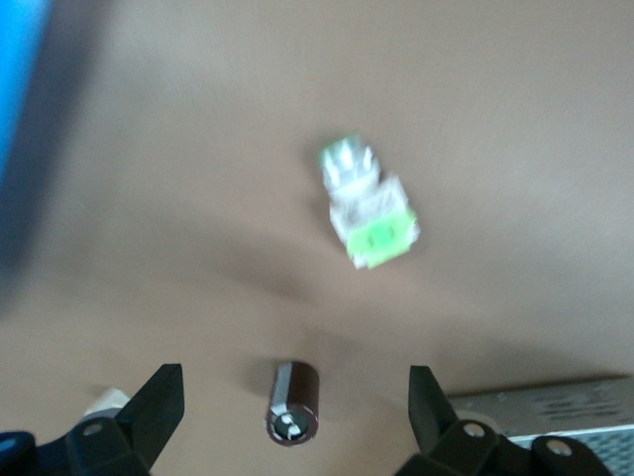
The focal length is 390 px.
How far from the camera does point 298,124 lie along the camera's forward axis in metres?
0.208

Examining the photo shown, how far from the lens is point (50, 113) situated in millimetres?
209

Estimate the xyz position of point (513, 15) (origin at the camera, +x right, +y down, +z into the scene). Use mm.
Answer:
(97, -114, 192)

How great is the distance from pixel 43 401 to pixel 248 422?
140 millimetres

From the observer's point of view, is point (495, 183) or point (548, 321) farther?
point (548, 321)

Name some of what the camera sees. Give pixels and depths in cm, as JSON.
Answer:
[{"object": "green-and-white connector", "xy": [370, 215], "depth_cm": 18.8}, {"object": "capacitor", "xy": [295, 417], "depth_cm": 20.7}]

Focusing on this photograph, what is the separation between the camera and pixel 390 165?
0.212 metres

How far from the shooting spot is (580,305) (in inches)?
9.05

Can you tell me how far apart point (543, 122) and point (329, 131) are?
0.115m

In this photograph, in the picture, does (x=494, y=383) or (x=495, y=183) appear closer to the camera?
(x=495, y=183)

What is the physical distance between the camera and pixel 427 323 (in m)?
0.236

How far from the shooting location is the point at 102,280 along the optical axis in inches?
9.24

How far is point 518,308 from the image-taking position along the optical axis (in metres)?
0.232

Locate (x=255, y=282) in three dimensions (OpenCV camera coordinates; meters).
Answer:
(-0.039, 0.024, 0.232)

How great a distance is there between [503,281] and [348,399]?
12.3 cm

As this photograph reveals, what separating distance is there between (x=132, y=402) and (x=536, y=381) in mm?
236

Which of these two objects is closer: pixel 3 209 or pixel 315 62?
pixel 315 62

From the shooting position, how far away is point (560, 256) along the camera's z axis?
222 millimetres
